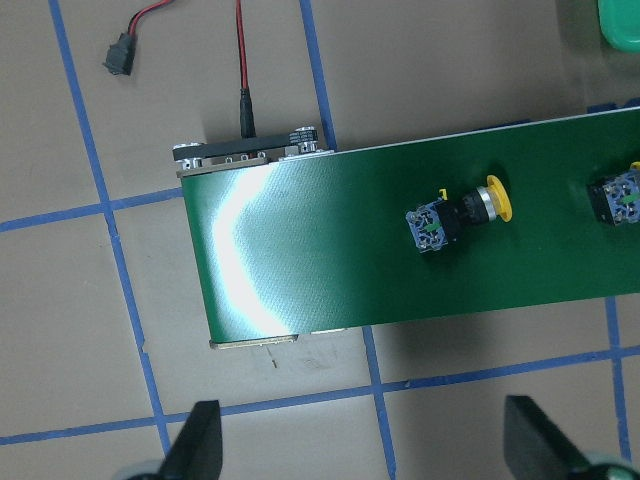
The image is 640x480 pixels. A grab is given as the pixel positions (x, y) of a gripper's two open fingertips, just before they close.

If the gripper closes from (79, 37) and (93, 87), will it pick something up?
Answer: No

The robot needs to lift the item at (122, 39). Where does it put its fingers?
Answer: [[103, 49], [142, 61]]

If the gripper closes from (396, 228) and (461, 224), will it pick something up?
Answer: No

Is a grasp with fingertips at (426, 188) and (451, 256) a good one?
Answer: Yes

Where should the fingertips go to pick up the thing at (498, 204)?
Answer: [[443, 182], [468, 243]]

